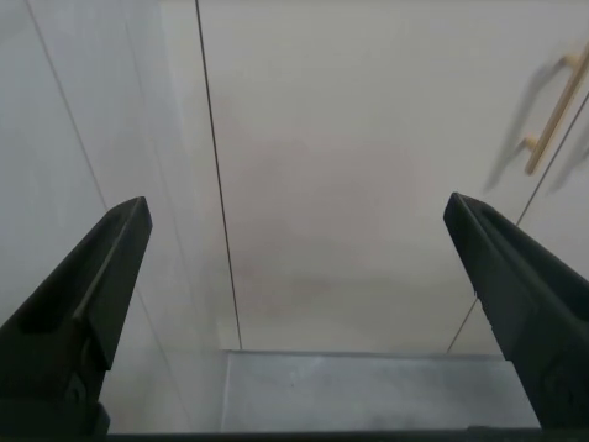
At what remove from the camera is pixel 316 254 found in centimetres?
60.6

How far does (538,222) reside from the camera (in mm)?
528

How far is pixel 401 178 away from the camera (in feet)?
1.624

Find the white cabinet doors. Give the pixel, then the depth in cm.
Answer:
(372, 159), 47.6 cm

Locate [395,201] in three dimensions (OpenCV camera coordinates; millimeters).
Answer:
(128, -24, 525)

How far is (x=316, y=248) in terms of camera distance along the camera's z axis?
0.594m

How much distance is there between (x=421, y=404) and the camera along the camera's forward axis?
83.0 cm

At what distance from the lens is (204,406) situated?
1.982 ft

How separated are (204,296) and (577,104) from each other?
1.692 feet

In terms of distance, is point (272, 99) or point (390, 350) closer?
point (272, 99)

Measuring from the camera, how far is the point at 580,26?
0.359m

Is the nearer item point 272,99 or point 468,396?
point 272,99

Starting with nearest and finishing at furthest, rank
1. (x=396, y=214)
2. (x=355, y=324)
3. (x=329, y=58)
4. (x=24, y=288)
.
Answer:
(x=24, y=288) → (x=329, y=58) → (x=396, y=214) → (x=355, y=324)

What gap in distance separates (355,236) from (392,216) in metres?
0.060

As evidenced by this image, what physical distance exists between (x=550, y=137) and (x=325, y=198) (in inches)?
9.76

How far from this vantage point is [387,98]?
0.416m

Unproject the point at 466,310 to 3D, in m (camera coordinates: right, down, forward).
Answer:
(0.291, 0.153, 0.703)

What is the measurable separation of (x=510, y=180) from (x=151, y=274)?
41.3 centimetres
